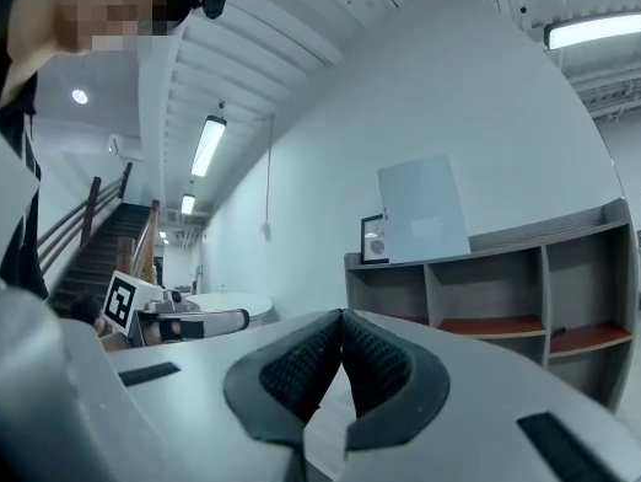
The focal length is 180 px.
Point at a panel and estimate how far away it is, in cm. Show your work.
Location: (421, 209)
Endpoints: (385, 215), (461, 203)
Apparent size = √((461 - 385)² + (215 - 203)²) = 77 px
True size ≈ 24.1 cm
Distance from the camera = focal length × true size / apparent size = 180 × 24.1 / 77 = 56.3 cm
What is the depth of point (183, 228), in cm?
403.1
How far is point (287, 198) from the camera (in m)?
1.350
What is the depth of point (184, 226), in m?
4.000
